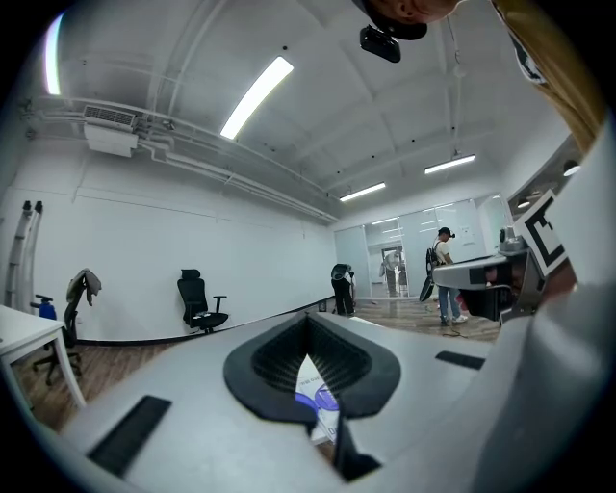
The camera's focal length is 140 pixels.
Between pixel (189, 200) and pixel (321, 194), the one closer to the camera is pixel (189, 200).
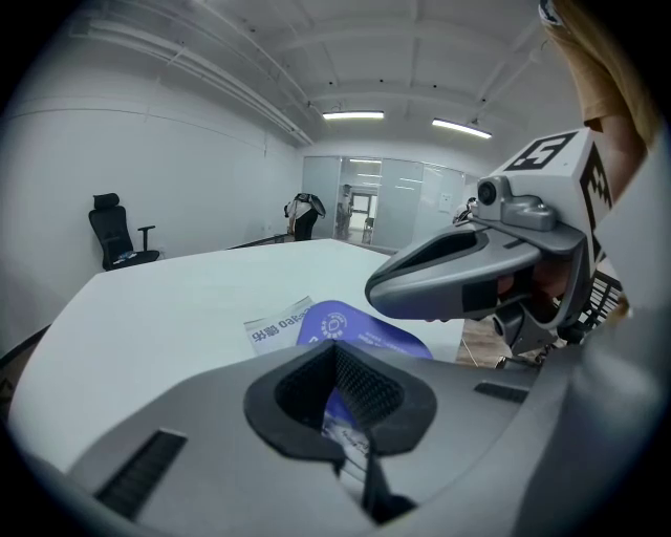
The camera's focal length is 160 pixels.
Between pixel (188, 239) and pixel (402, 151), the one closer to the camera is pixel (188, 239).
